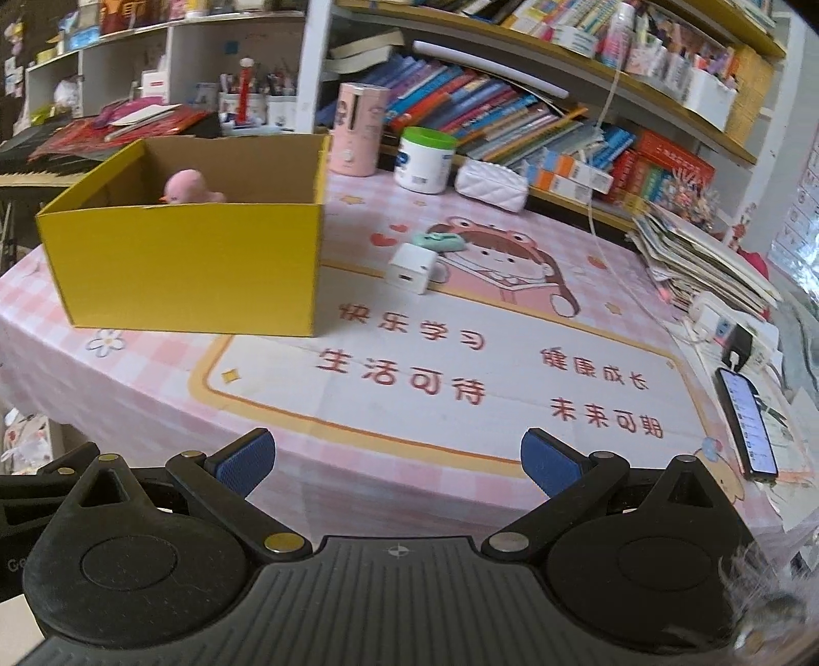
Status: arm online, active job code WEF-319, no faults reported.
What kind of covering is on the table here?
The table has a pink and white checked cloth with a cartoon girl and Chinese writing on it.

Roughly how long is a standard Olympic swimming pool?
50 metres

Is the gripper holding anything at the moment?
No, it's empty.

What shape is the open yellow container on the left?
It is a rectangular box with an open top.

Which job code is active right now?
The active job code is WEF-319.

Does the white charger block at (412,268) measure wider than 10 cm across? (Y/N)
N

